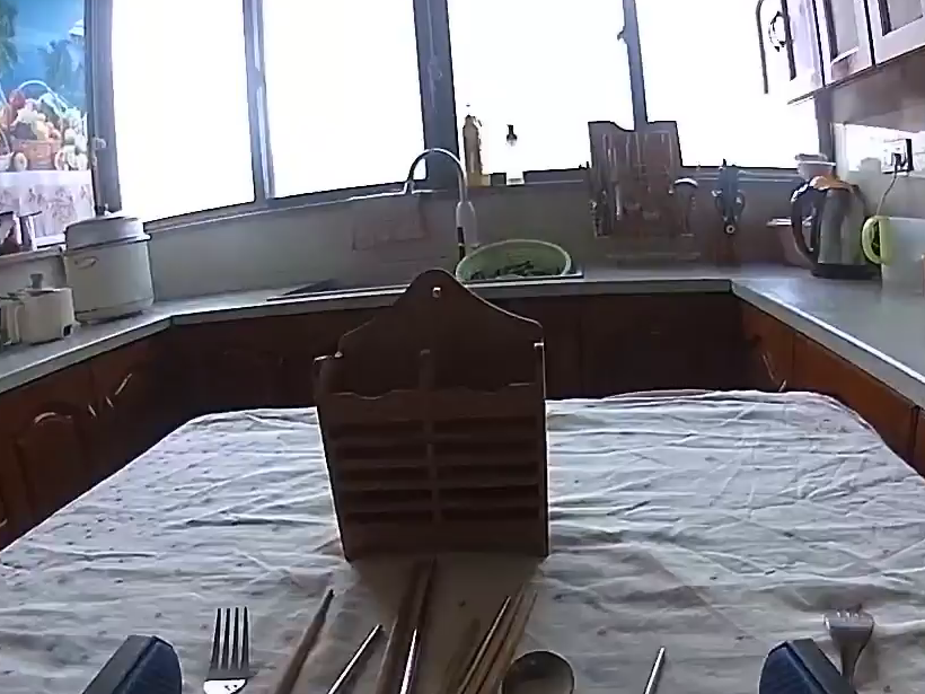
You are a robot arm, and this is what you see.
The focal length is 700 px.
> Checking: how far is the rice cooker near (111, 247) from my camera right now?
A: 14.1 inches
B: 30.7 inches
C: 66.8 inches
C
> Check whether the width of the wooden slatted utensil holder near (430, 401) is under 3 inches.
A: No
B: Yes
A
> what depth is the spoon near (537, 686) at
A: 16.7 inches
B: 11.9 inches
B
